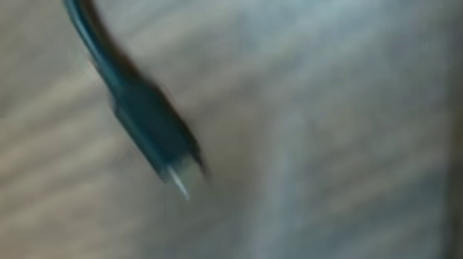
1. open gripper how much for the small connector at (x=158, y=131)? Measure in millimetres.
Around 13mm across.
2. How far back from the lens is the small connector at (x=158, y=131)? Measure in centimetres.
The depth is 17.2cm.
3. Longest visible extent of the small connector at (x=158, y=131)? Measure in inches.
It's about 1.3in long.
